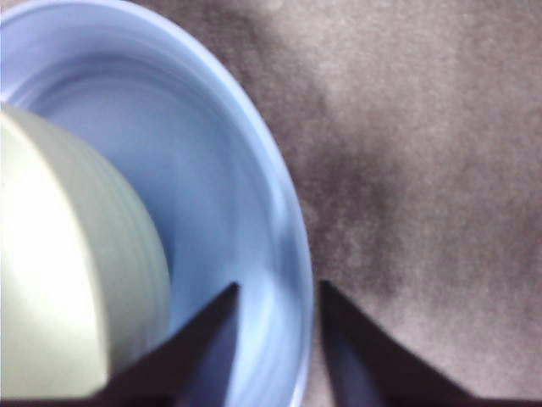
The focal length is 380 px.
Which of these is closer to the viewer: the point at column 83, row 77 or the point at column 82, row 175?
The point at column 82, row 175
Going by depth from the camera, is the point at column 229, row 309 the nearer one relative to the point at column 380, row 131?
Yes
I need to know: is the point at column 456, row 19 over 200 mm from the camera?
No
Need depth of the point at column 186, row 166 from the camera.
About 146 mm
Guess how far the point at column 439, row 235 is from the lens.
About 121 mm
